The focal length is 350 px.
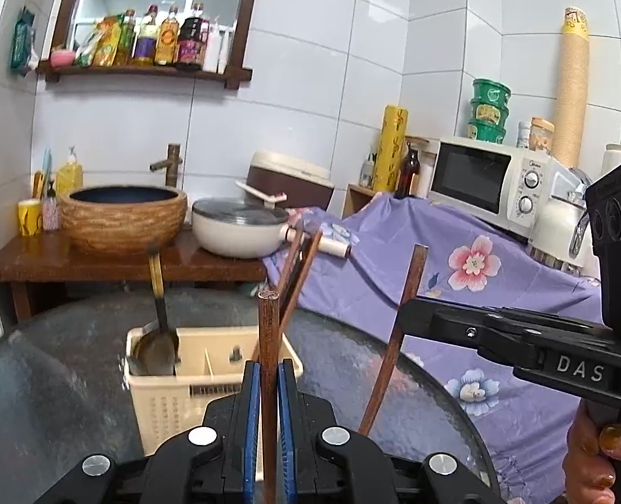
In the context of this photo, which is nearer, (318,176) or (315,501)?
(315,501)

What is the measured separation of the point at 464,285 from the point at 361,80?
38.31 inches

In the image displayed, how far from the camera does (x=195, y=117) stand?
113.3 cm

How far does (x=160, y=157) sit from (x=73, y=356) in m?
0.887

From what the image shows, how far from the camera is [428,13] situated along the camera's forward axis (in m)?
1.214

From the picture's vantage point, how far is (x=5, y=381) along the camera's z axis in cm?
31.3

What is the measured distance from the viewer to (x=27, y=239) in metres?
0.802

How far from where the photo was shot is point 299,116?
4.254 feet

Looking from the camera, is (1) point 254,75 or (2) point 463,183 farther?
(1) point 254,75

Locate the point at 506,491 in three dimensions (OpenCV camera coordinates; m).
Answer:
(0.437, 0.485, 0.512)

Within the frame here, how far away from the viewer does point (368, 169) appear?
143.7 cm

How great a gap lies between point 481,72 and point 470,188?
0.564 metres

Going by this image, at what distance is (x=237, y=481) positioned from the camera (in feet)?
0.203

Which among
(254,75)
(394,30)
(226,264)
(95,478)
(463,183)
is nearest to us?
(95,478)

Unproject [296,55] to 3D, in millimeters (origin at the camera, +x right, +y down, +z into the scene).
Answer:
(-35, -777, 1205)

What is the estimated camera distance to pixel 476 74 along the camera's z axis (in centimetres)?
113.4

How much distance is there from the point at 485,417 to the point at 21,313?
3.935 ft

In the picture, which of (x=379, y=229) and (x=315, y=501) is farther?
(x=379, y=229)

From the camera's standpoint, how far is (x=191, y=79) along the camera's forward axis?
107.9 cm

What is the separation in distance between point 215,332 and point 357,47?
1.406m

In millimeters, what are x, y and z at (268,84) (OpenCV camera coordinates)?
(-145, -644, 1203)

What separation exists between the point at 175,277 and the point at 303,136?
0.794 meters

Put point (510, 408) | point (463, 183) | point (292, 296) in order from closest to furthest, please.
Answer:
point (292, 296)
point (510, 408)
point (463, 183)
